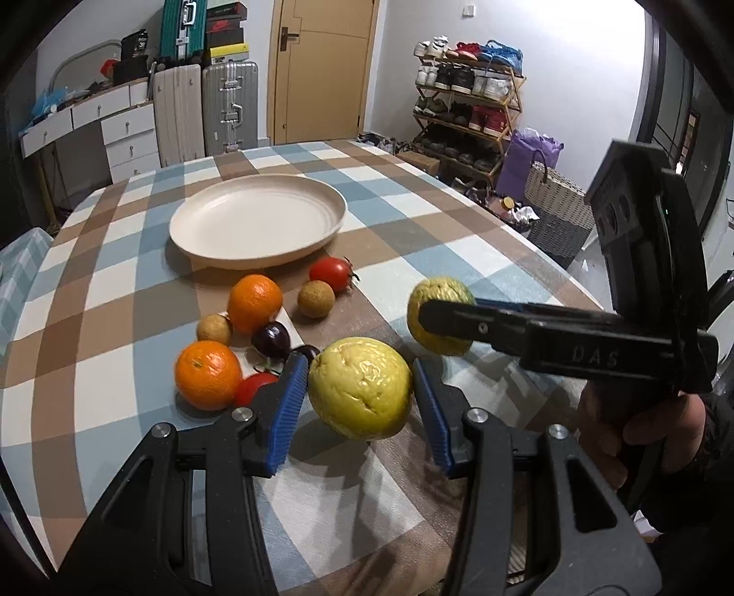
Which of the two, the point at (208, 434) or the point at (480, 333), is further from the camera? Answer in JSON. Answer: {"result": "point at (480, 333)"}
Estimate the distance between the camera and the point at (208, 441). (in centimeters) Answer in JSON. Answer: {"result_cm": 6.2}
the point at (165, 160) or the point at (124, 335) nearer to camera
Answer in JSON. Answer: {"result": "point at (124, 335)"}
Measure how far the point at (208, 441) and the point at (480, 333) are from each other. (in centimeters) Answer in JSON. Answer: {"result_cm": 12.4}
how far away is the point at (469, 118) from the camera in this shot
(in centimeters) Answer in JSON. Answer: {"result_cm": 143.2}
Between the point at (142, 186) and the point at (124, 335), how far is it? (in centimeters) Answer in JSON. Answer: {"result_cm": 38.5}
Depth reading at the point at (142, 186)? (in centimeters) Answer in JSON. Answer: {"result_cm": 39.1}
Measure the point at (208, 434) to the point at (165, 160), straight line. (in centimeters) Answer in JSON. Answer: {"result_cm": 190.7}
